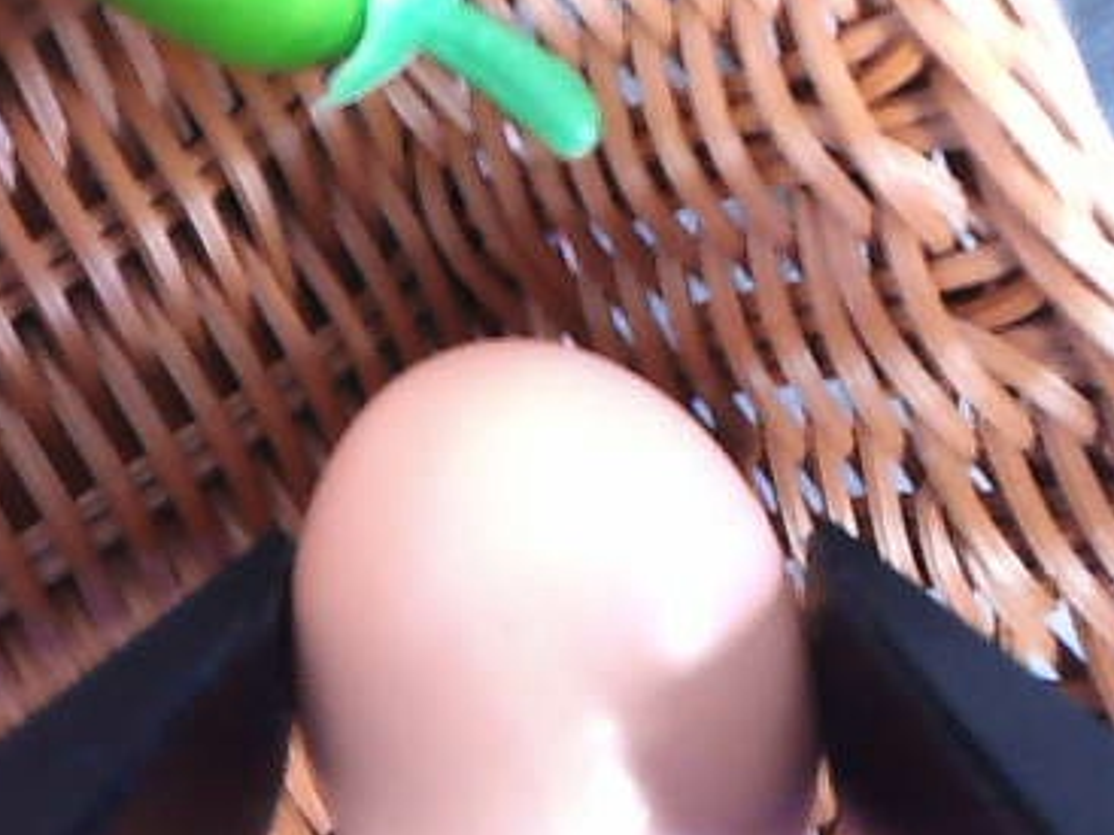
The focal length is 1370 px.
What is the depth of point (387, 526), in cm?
10.3
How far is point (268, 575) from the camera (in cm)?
11.4
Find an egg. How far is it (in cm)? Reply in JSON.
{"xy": [557, 687], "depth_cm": 9.5}
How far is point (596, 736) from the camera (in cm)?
9.5
